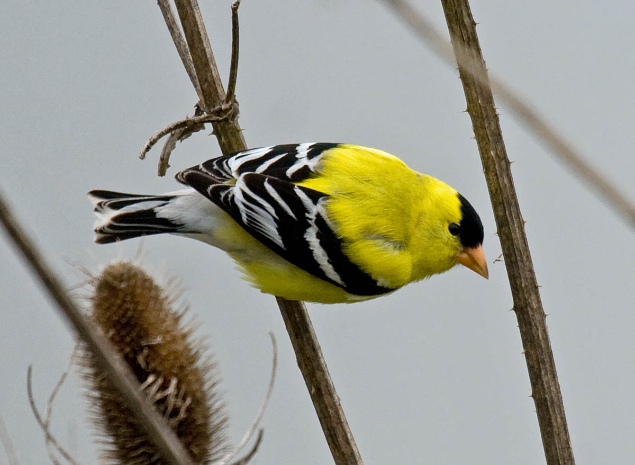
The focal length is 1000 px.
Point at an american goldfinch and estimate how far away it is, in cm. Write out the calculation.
Location: (310, 219)
Edges: (91, 200), (482, 235)
Size in the image = √((482 − 91)² + (235 − 200)²) = 393 px
Real size ≈ 12.0 cm
Distance = focal length × real size / size in the image = 1000 × 12.0 / 393 = 30.5 cm
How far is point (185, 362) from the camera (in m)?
0.261
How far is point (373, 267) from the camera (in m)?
0.305
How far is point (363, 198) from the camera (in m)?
0.312
